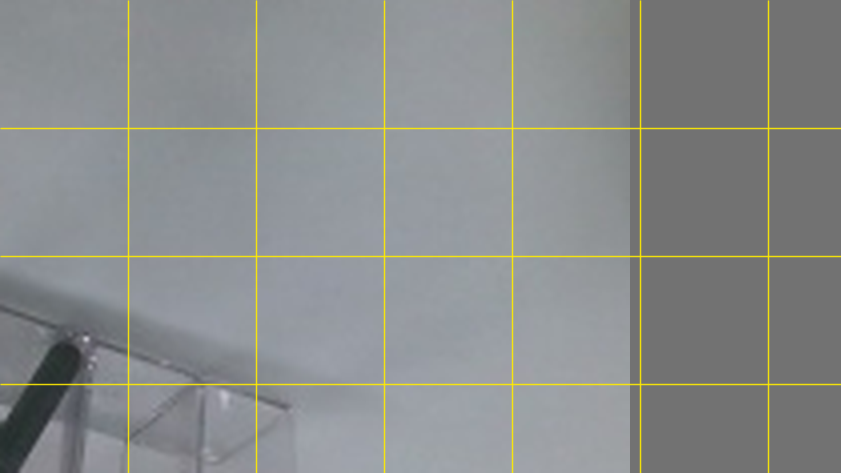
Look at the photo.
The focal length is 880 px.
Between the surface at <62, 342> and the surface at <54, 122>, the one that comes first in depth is the surface at <54, 122>.
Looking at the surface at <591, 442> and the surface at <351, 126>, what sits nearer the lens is the surface at <351, 126>.
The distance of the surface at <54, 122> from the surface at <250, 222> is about 60 millimeters.
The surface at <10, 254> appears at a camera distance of 252 millimeters.
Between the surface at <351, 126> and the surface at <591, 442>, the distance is 206 millimeters.
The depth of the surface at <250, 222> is 247 millimeters.
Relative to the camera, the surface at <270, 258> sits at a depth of 259 millimeters.
